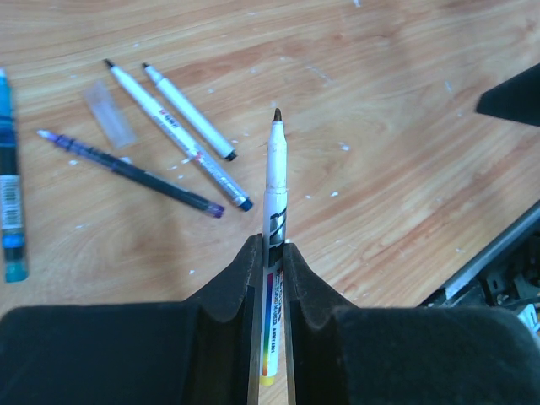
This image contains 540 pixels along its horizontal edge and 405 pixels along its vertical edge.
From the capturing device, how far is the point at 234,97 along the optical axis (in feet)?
0.815

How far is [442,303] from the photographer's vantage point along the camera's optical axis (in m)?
0.334

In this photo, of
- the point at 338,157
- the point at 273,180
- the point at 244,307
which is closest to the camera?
the point at 244,307

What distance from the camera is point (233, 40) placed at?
25.0cm

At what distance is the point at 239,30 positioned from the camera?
253 mm

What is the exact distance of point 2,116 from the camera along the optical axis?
18.3 cm

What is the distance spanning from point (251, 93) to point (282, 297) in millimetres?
167

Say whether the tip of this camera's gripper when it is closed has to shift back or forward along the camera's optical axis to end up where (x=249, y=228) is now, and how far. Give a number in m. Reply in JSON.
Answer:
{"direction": "forward", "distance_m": 0.100}

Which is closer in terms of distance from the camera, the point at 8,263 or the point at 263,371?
the point at 263,371

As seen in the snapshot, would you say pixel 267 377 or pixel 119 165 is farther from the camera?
pixel 119 165

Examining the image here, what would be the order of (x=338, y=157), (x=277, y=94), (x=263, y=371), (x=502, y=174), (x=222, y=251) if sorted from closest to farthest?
(x=263, y=371)
(x=222, y=251)
(x=277, y=94)
(x=338, y=157)
(x=502, y=174)

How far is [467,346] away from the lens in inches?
1.29

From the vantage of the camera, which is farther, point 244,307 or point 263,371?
point 263,371

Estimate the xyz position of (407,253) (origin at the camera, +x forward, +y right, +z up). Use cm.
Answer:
(31.6, 12.8, -4.6)

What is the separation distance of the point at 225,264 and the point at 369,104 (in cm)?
19.4

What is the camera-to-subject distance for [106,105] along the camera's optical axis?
208 millimetres

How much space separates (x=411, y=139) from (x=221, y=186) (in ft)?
0.661

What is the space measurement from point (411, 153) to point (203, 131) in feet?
0.677

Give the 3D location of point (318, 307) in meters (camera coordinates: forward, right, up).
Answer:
(0.076, 0.010, -0.023)

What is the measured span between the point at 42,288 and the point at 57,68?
0.134m

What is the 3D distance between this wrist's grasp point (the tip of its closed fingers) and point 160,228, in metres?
0.106

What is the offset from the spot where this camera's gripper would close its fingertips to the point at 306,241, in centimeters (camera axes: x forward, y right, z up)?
(12.0, 2.6, -1.1)

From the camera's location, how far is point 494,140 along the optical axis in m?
0.382

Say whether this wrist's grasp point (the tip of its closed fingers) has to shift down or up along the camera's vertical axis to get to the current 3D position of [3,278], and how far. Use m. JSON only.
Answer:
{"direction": "down", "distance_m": 0.023}

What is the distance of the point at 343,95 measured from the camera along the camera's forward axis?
0.292 m

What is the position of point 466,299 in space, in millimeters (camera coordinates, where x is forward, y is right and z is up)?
(350, 205, -101)

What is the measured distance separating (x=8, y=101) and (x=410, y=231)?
0.324m
